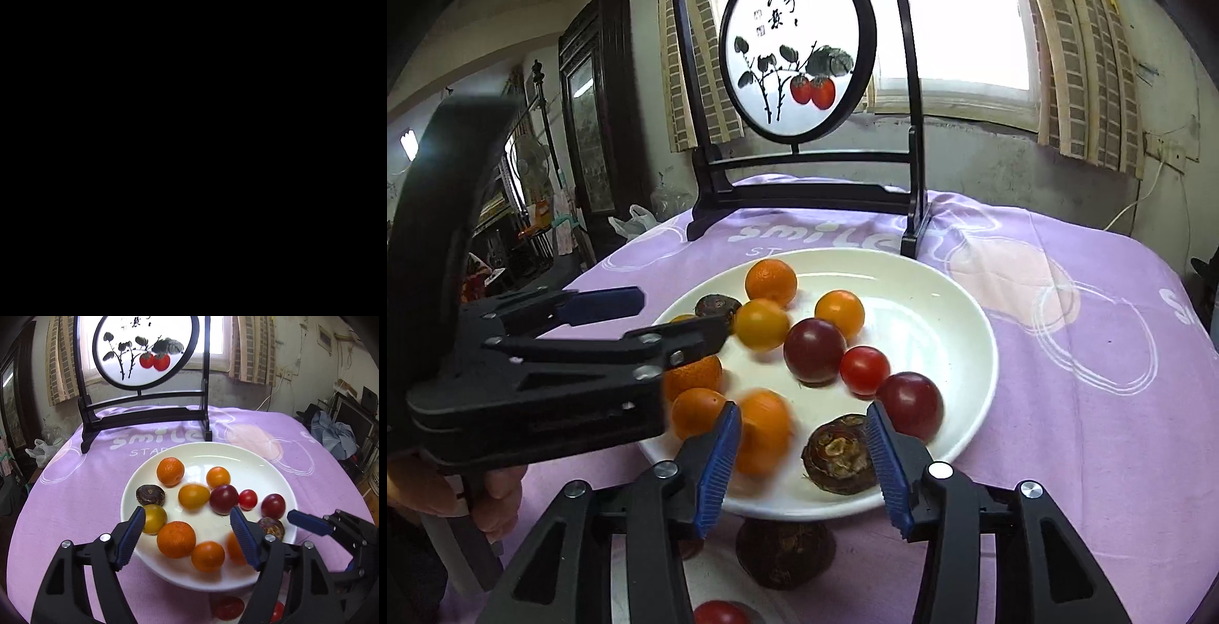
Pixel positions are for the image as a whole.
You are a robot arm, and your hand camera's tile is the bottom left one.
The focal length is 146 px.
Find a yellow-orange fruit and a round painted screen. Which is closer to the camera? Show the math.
Yellow-orange fruit: pixel (193, 497), depth ≈ 17.7 cm
Round painted screen: pixel (142, 352), depth ≈ 24.1 cm
Compare the depths: 17.7 < 24.1
Closer to the camera: yellow-orange fruit
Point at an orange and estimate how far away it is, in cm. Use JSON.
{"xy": [233, 544], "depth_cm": 13.9}
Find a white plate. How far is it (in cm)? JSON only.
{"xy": [272, 467], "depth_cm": 22.8}
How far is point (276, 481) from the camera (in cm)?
21.5
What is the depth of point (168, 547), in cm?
13.7
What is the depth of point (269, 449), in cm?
31.8
